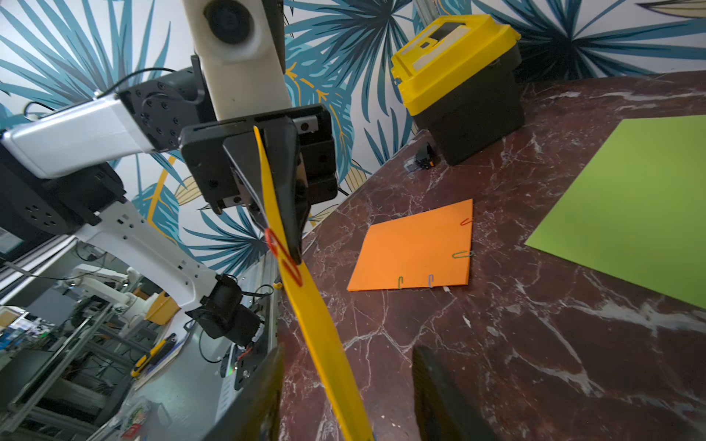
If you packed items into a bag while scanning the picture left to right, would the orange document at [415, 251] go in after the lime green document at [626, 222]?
no

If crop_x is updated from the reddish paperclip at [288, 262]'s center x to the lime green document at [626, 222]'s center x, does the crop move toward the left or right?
right

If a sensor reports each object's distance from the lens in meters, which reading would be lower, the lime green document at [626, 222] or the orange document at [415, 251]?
the lime green document

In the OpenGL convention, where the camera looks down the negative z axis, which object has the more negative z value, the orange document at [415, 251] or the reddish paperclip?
the orange document

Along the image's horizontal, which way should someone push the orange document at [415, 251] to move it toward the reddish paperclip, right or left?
left

